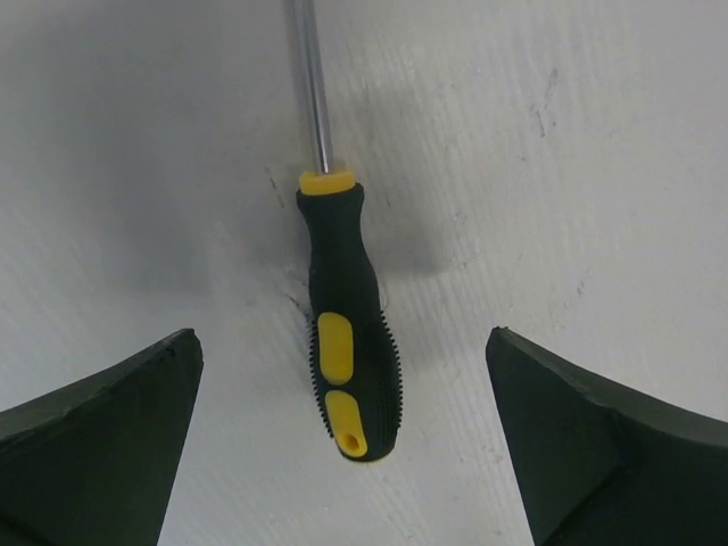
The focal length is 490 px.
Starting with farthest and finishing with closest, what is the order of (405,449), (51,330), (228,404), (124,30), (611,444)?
1. (405,449)
2. (228,404)
3. (51,330)
4. (124,30)
5. (611,444)

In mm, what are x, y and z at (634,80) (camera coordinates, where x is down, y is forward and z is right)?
(-61, 158, 86)

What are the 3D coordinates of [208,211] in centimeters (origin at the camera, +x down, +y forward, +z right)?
(-2.0, 15.4, -4.9)

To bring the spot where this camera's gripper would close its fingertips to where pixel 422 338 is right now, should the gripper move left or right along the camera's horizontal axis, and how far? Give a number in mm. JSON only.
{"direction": "right", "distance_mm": 27}

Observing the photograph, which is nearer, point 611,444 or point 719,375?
point 611,444

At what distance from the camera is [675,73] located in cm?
15.9

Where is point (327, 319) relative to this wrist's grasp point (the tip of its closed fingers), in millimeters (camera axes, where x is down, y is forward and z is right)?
(-5, 1, -6)

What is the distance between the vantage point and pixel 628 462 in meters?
0.075

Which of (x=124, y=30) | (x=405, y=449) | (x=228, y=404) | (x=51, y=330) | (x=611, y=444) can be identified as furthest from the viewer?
(x=405, y=449)

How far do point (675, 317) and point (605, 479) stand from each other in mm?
146

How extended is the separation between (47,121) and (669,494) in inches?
6.53

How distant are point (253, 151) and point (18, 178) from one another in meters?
0.069

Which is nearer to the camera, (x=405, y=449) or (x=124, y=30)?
(x=124, y=30)

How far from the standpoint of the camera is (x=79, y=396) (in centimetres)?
9.0

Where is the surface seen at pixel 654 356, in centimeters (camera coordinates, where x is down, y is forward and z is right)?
(3.5, 20.6, 12.1)

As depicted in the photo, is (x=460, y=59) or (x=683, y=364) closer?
(x=460, y=59)

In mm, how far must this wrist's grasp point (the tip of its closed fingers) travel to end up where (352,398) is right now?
22

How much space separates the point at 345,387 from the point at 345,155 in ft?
0.239

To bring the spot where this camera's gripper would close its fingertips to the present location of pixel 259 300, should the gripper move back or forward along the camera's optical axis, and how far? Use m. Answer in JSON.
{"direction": "forward", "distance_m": 0.020}

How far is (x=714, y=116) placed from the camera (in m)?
0.167

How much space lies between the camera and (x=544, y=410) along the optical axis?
10.6 centimetres

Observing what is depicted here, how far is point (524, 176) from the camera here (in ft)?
0.542

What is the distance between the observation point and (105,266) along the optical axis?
15.6 centimetres

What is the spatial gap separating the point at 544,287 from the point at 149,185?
0.463 feet

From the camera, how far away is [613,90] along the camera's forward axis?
0.158 metres

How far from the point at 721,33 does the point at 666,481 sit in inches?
6.07

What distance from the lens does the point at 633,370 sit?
20.7cm
